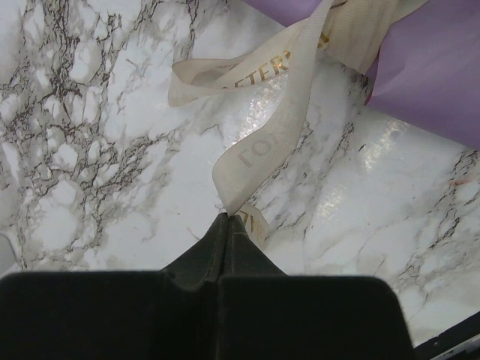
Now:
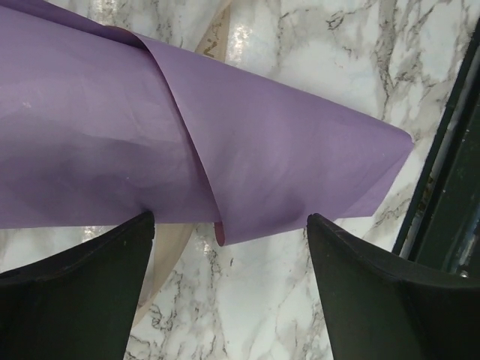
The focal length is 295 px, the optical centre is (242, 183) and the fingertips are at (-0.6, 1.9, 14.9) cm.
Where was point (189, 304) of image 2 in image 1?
[302, 164]
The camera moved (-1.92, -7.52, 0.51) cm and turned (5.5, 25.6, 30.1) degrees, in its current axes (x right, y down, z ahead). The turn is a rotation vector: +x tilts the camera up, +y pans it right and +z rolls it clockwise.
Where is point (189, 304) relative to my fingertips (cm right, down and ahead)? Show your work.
Match in image 1: (302, 164)
Lens distortion: small
Corrected for the turn = (302, 164) rotated by (-5.5, -25.6, -30.1) degrees = (163, 198)
Parallax in y = 198 - 304 = -106 px
Pixels from centre = 198 - 183 = 15 px
Depth = (focal length · move down - pixels from centre · move ahead) / parallax = (295 · (-7.52) - 15 · 0.51) / (-106) = (-2218.4 - 7.65) / (-106) = -2226.05 / (-106) = 21.0 cm
Right of the camera = (x - centre x) · depth / focal length = (189 - 242) · 21.0 / 295 = -3.8 cm
Down from the camera = (y - centre y) · depth / focal length = (304 - 183) · 21.0 / 295 = 8.6 cm
Offset = (right, down, depth) - fingertips = (-3.8, 8.6, 21.0) - (-0.6, 1.9, 14.9) = (-3.2, 6.7, 6.1) cm
Would the fingertips close on that exact spot? no
